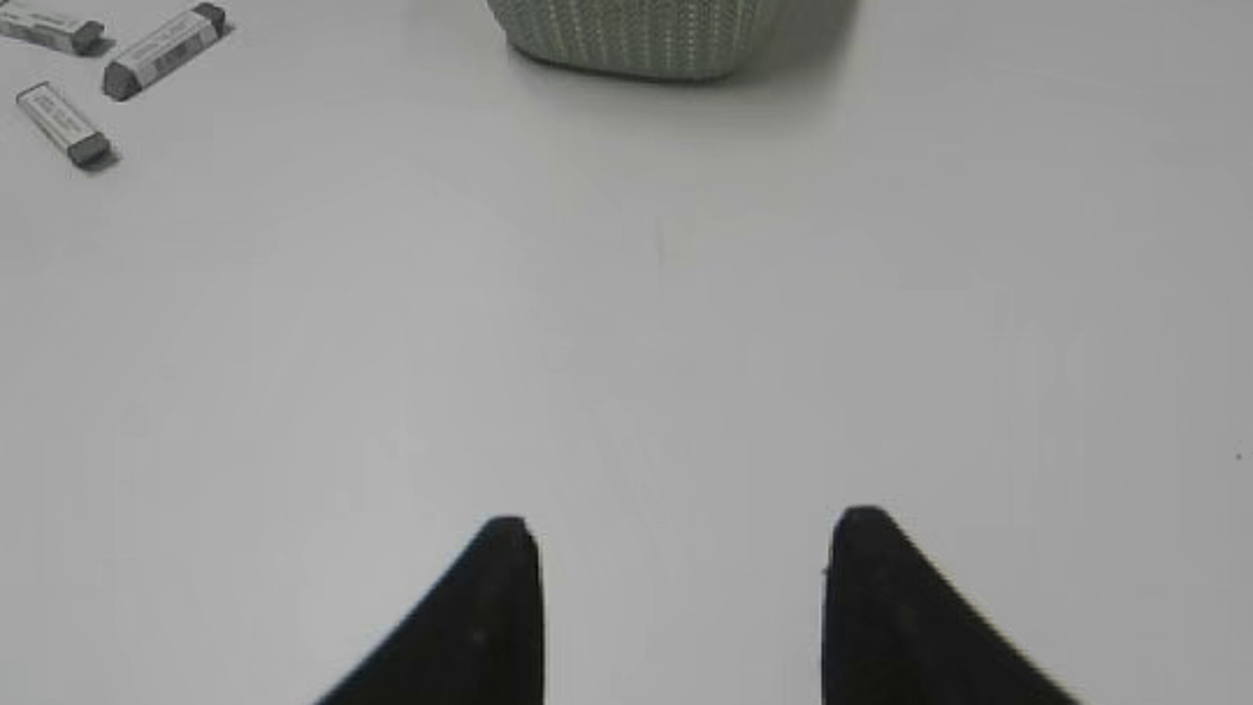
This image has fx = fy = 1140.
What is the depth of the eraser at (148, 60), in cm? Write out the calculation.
Physical size ≈ 6.4 cm
Edges: (103, 90), (224, 11)
Size in pixels = √((224 − 103)² + (90 − 11)²) = 145 px
Distance = focal length × physical size ÷ size in pixels = 1140 × 6.4 ÷ 145 = 50.3 cm
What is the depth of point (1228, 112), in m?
0.499
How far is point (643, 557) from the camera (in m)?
0.370
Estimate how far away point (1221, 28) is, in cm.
53.3
